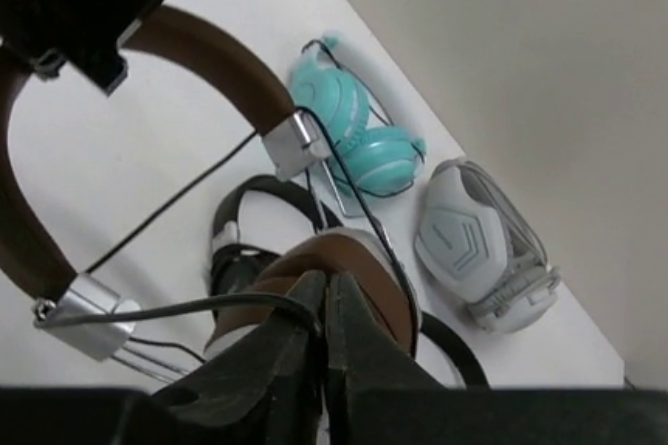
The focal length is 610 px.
For horizontal centring in the image, the silver joint at (86, 296) has to move to the right.
In image terms, the vertical direction the silver joint at (86, 296) must move to reach the headphones at (386, 155) is up.
In the image, the sideways direction away from the headphones at (386, 155) for the gripper is left.
Pushing the silver joint at (86, 296) to the headphones at (386, 155) moves it, in depth from the camera, farther
